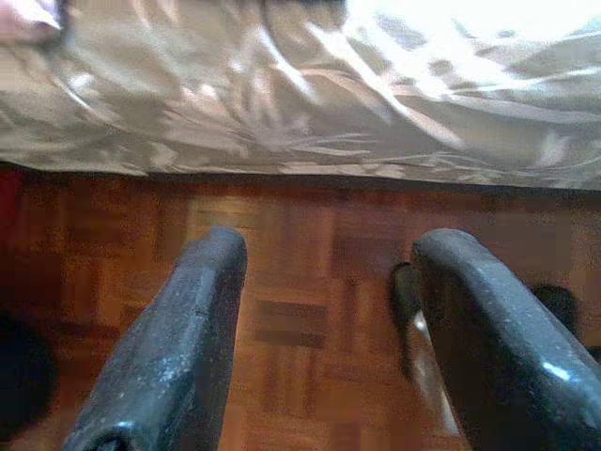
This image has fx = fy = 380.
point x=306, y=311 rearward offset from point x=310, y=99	378 mm
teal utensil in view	nope
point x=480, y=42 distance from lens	267 mm
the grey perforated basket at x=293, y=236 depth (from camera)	can't see any grey perforated basket
